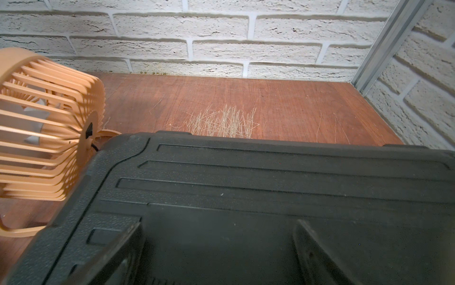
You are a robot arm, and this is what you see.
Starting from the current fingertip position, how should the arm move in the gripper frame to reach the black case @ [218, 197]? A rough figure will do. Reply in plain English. Head 0 in left, 0 in up and 1 in forward.
